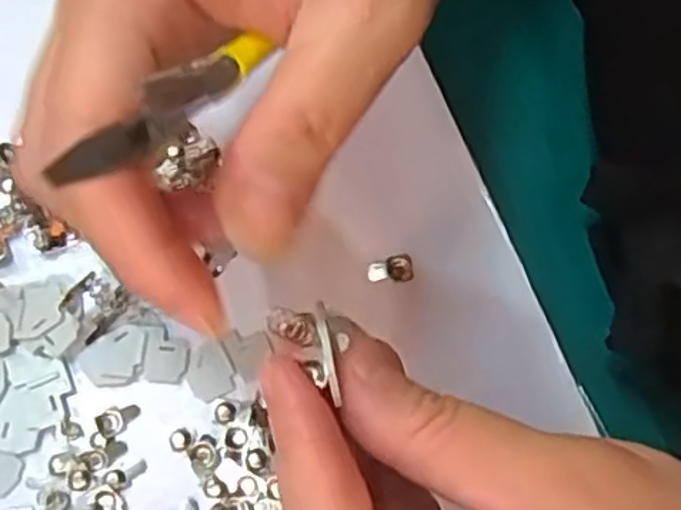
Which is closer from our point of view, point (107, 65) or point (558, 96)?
point (107, 65)

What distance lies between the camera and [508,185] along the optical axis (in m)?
0.288

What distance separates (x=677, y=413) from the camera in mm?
225

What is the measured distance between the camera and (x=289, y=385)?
15.8 centimetres

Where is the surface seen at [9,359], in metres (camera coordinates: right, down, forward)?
(-0.098, 0.031, 0.236)

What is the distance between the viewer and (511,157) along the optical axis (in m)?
0.287

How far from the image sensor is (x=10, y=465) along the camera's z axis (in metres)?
0.228

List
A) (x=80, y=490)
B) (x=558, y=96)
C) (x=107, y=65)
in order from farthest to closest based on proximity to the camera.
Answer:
(x=558, y=96) → (x=80, y=490) → (x=107, y=65)

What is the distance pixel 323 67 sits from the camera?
15.4 centimetres

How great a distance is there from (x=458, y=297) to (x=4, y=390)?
0.139 metres

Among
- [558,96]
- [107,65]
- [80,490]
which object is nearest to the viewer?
[107,65]

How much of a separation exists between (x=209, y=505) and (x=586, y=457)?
0.114 m

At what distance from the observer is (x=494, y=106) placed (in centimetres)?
28.6

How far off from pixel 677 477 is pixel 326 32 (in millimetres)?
111

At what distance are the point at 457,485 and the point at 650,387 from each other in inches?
4.09

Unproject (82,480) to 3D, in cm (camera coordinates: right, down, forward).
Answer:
(-7.5, 6.5, 23.0)

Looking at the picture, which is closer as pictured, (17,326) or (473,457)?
(473,457)

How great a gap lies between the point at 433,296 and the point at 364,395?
0.093 metres

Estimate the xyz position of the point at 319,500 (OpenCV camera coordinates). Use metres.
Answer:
(-0.004, 0.044, 0.146)

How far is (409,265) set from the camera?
0.253 m

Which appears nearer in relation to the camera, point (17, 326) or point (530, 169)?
point (17, 326)

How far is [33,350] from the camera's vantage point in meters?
0.236
